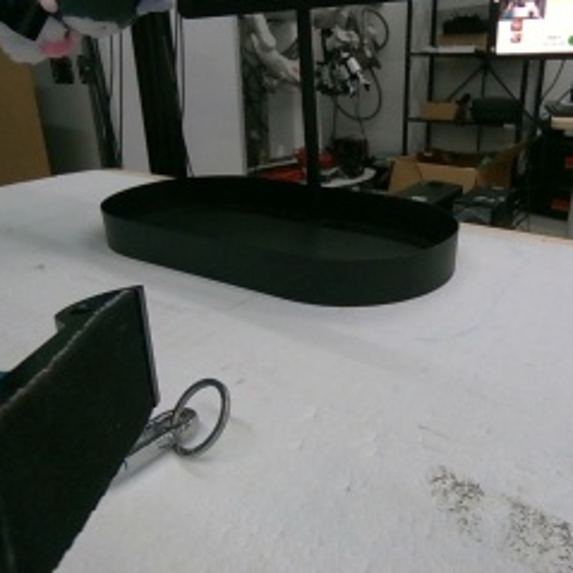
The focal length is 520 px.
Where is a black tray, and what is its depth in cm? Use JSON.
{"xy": [209, 209], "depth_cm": 49.9}
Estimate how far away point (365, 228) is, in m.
0.441
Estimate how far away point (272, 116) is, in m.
3.150
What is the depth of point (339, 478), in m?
0.183
